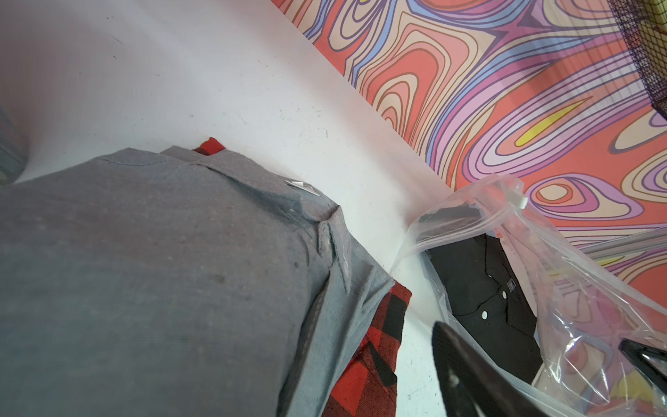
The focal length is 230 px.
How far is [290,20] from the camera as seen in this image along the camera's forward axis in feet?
1.722

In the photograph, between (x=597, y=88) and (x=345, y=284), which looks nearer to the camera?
(x=345, y=284)

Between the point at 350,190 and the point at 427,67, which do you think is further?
the point at 427,67

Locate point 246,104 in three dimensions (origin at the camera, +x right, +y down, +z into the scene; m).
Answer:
(-0.123, -0.131, 0.322)

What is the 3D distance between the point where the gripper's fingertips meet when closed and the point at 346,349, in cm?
13.8

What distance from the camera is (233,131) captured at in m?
0.288

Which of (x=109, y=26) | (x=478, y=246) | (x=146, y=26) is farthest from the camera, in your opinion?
(x=478, y=246)

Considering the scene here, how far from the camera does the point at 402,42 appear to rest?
50.7 centimetres

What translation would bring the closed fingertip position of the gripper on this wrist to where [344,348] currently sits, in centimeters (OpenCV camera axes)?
(0.8, 7.0, 11.4)

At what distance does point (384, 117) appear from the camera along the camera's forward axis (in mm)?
619

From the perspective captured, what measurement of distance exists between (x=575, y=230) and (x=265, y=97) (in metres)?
0.925

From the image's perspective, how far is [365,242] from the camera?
1.156 ft

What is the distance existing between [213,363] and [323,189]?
0.906ft

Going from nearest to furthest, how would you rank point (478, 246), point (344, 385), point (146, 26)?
point (344, 385) < point (146, 26) < point (478, 246)

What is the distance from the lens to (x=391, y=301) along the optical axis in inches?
10.37

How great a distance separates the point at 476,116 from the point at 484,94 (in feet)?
0.162

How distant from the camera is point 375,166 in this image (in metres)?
0.463

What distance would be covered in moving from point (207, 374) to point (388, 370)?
20.6cm

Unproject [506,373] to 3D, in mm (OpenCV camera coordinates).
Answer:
(256, 235, 346)

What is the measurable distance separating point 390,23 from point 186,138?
469 mm

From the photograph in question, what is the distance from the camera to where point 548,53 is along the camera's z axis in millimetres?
462

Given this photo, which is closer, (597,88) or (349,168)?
(349,168)

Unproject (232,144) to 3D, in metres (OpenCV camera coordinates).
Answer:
(-0.122, -0.068, 0.279)

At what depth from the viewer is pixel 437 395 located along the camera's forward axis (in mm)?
314

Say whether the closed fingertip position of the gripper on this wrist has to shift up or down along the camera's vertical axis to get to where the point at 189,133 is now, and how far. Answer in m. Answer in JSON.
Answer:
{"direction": "up", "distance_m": 0.123}

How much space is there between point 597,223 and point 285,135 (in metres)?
0.901

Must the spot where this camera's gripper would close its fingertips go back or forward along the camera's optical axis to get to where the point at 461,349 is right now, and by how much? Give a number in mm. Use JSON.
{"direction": "back", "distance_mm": 20}
